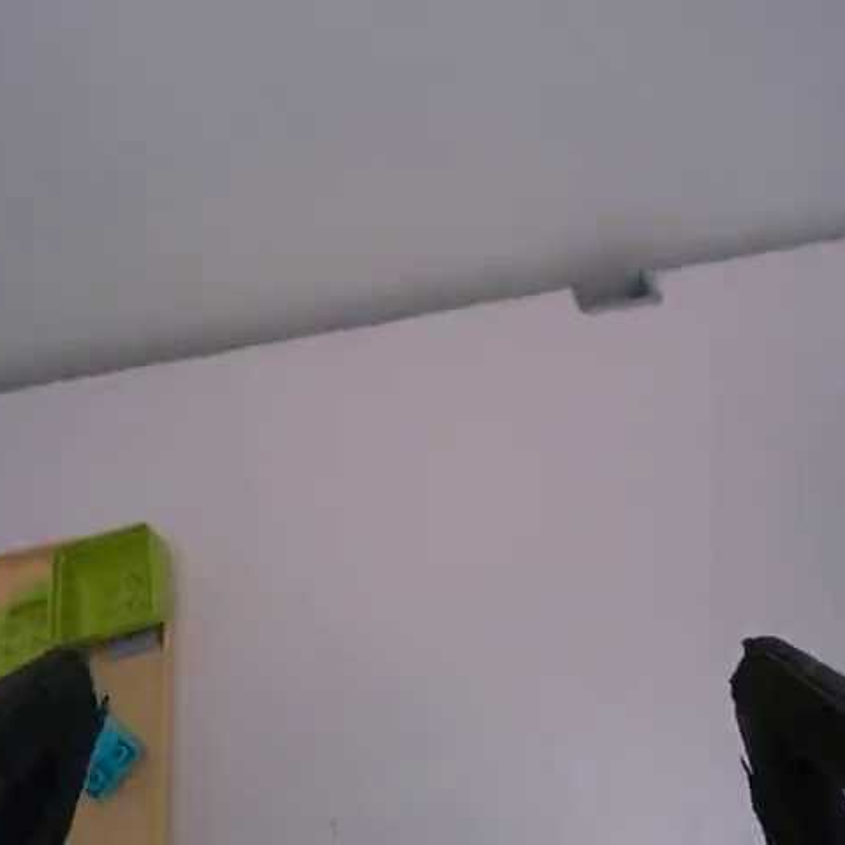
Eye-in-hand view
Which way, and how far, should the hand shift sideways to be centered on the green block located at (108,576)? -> left: 192 mm
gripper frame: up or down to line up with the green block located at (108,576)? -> down
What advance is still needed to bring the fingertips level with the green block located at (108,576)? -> 274 mm
